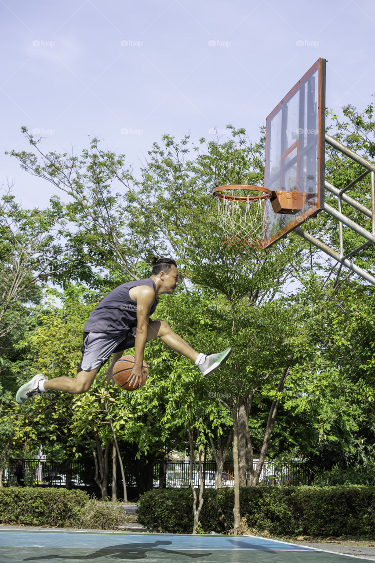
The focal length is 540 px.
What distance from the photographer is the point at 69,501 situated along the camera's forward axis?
1393cm

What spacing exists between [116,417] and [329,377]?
1060 cm

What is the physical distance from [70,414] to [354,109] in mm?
16823

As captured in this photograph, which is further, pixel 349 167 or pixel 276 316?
pixel 349 167

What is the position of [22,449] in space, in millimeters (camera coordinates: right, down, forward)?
(-7148, 7291, 23375)

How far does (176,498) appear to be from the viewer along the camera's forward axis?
1441 centimetres

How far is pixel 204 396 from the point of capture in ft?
47.5

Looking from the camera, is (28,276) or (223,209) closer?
(223,209)

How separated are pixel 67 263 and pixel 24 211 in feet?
12.7

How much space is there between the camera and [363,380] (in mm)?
11797

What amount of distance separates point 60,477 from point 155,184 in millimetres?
15266

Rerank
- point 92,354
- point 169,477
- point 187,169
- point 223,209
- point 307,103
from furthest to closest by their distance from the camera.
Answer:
point 169,477 → point 187,169 → point 223,209 → point 307,103 → point 92,354

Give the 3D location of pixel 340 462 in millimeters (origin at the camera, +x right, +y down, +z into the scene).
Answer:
(7240, 8536, 25438)

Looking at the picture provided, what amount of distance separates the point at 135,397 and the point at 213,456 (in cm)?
1034

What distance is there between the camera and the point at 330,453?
25.2 m

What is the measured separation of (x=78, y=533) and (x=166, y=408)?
790cm

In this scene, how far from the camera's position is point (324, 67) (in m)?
6.86

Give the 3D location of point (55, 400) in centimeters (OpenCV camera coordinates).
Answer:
(-542, 489, 2209)

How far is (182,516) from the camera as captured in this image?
46.9 ft

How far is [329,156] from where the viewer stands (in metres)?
18.2

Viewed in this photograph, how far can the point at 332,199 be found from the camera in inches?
701

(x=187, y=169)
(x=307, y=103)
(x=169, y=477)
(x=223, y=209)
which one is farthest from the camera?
(x=169, y=477)

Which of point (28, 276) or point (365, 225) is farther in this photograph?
point (28, 276)
